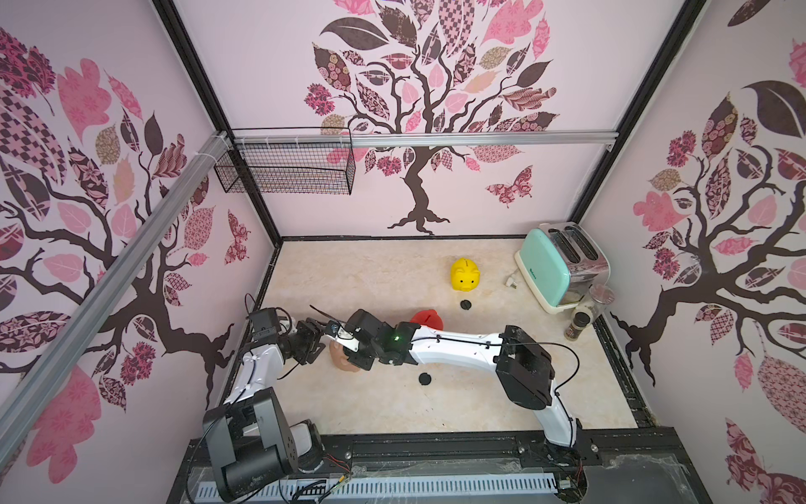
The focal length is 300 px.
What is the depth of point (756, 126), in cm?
59.4
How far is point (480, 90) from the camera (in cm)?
85.9
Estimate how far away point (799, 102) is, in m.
0.530
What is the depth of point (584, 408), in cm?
82.5
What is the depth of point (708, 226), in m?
0.689
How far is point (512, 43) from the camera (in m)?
0.774
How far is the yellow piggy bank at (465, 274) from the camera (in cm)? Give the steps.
Real span ≈ 11.6 cm
Endpoints: (465, 257), (465, 291)
Apparent span = 291 - 257 = 34 px
Depth = focal length × real span / apparent span = 300 × 11.6 / 34 = 102.4 cm
